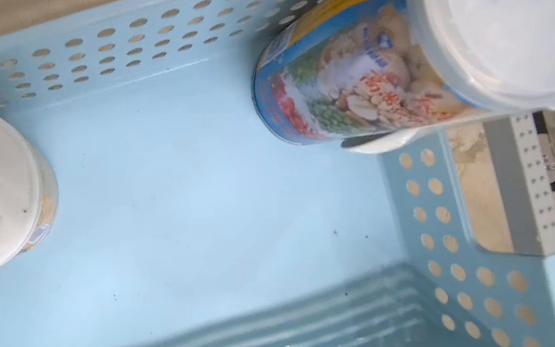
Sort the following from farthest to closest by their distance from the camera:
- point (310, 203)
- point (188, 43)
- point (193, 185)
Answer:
point (310, 203)
point (193, 185)
point (188, 43)

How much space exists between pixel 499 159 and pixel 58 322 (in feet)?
0.758

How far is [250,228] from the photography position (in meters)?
0.269

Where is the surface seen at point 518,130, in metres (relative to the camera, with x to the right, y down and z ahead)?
(0.096, -0.016, 0.231)

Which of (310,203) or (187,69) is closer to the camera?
(187,69)

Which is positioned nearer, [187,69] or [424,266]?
[187,69]

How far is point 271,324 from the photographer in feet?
0.890

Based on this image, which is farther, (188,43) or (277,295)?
(277,295)

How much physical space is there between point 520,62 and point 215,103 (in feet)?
0.498

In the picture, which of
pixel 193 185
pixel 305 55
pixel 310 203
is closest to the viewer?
pixel 305 55

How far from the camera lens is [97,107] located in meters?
0.239

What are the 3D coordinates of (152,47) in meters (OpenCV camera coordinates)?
(-0.062, -0.060, 0.220)

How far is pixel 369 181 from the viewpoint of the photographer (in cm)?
29.9

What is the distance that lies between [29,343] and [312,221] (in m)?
0.179

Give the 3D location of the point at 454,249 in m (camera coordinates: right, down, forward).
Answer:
(0.087, 0.038, 0.273)

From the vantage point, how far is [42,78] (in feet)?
0.638

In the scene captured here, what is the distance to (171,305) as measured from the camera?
0.818ft

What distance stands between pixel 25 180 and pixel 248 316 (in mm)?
155

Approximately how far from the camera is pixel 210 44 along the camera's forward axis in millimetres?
250

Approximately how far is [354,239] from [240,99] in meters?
0.105

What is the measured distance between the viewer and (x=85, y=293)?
0.231 metres

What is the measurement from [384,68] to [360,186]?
12.6 centimetres

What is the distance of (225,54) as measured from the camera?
0.884ft
